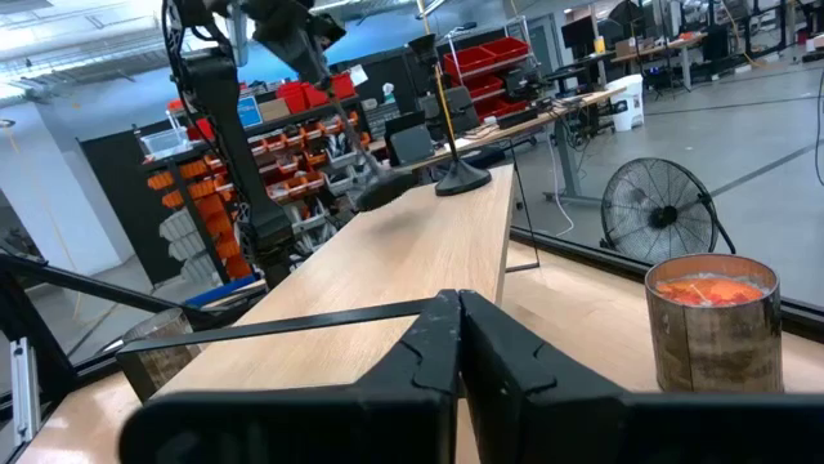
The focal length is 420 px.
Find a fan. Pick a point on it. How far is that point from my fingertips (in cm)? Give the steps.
Where the fingertips would meet: pixel (455, 307), depth ~ 10.9 cm
Fan: pixel (659, 219), depth ~ 176.5 cm
Forward = object depth - fingertip depth = 176.5 - 10.9 = 165.6 cm
Right of the fingertips ~ 103.1 cm
Down from the fingertips ~ -9.0 cm
Straight-line distance = sqrt(forward**2 + right**2 + down**2) = sqrt(165.6**2 + 103.1**2 + (-9.0)**2) = 195.3 cm
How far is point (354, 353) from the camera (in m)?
0.224
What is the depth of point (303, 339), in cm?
26.0
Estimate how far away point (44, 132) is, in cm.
390.3
